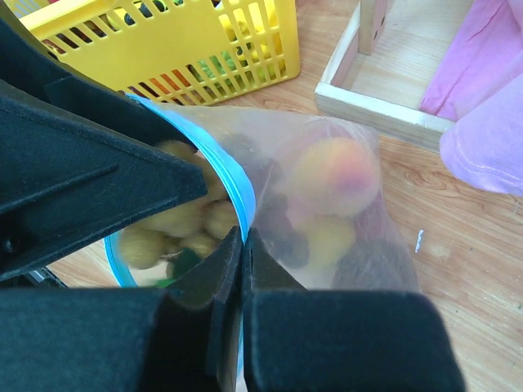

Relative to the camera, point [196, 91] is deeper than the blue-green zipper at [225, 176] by 0.29 metres.
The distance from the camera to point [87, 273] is 0.46 metres.
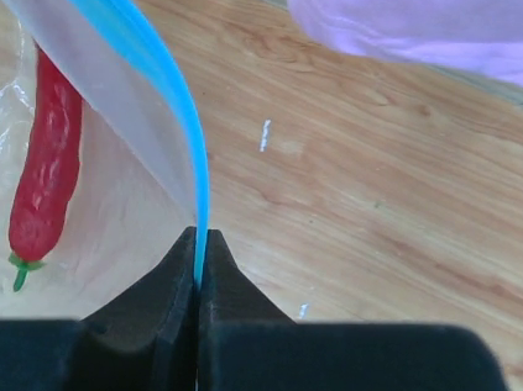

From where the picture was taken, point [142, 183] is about 0.36 metres away.
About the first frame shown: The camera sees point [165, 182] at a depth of 0.12 metres.
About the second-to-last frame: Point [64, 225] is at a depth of 0.12 metres.
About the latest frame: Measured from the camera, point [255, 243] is 0.38 metres away.
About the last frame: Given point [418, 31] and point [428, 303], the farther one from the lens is point [428, 303].
